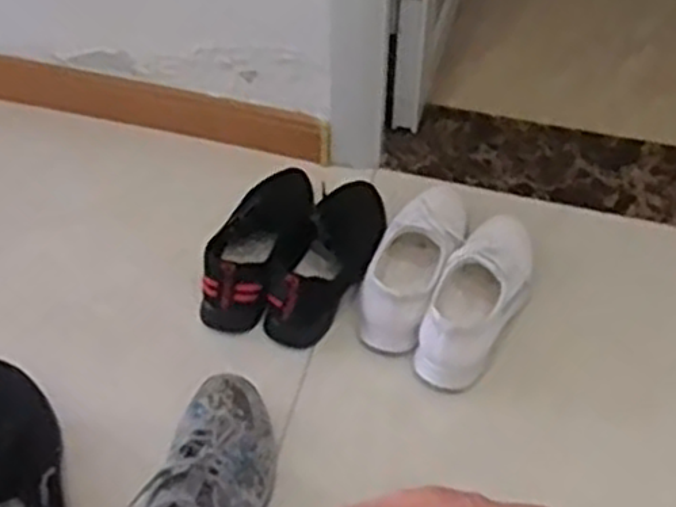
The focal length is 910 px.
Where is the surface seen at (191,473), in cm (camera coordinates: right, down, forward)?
(-13.3, 19.9, 84.5)

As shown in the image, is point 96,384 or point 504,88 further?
point 504,88

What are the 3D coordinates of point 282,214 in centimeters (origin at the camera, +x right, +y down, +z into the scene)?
(-6.9, -4.8, 112.5)

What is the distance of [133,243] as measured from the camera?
120.2 centimetres

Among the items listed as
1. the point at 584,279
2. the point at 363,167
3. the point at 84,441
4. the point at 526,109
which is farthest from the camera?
the point at 526,109

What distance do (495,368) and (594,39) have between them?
0.72 metres

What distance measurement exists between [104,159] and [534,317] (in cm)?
63.6

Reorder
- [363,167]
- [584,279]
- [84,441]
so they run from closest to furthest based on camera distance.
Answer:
[84,441]
[584,279]
[363,167]

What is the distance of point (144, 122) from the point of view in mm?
1331

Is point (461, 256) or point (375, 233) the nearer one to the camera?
point (461, 256)

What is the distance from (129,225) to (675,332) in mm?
713

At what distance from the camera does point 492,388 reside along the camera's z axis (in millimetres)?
1094

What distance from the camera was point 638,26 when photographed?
1580 mm

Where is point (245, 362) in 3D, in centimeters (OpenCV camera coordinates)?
(-10.7, 12.5, 106.7)

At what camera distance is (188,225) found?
119.4 cm

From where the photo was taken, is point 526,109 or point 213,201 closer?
point 213,201

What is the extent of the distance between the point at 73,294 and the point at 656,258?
0.75 meters

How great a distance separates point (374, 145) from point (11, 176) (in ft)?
1.69

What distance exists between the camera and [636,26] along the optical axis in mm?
1580

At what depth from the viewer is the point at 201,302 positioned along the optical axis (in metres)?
1.12

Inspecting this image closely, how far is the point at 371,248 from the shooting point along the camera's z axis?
3.688 feet

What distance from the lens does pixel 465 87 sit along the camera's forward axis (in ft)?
4.79

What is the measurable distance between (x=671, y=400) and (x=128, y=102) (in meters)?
0.83
